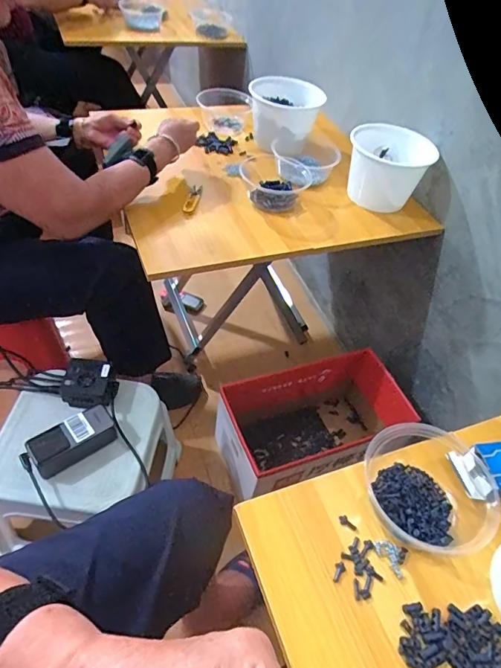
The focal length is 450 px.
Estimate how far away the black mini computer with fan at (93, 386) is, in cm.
81.7
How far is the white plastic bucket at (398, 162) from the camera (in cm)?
94.2
